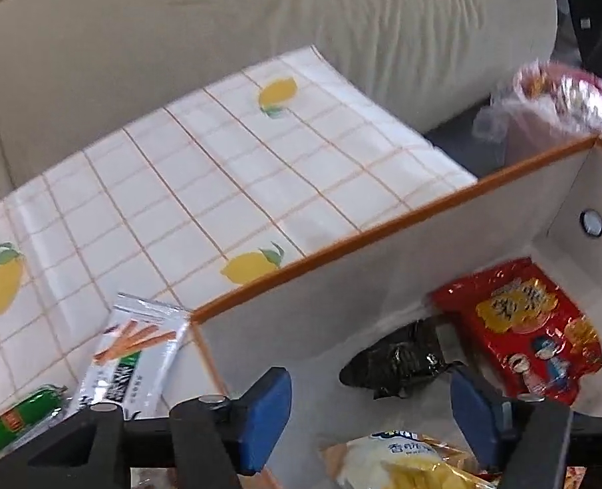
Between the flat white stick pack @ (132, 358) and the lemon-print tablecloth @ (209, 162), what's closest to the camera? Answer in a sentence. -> Comparing how far the flat white stick pack @ (132, 358) and the lemon-print tablecloth @ (209, 162) are from the camera, the nearer is the flat white stick pack.
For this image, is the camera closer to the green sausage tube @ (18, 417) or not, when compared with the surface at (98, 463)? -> No
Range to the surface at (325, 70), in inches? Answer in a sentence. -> The distance between the lens and the surface at (325, 70) is 21.5 inches.
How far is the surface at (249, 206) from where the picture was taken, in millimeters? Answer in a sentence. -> From where the picture was taken, the surface at (249, 206) is about 412 millimeters away.
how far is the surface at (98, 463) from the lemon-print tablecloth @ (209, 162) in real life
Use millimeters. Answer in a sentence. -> From the lemon-print tablecloth @ (209, 162) to the surface at (98, 463) it is 393 millimeters.
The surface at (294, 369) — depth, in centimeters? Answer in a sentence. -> In this image, the depth of the surface at (294, 369) is roughly 31.8 centimeters.
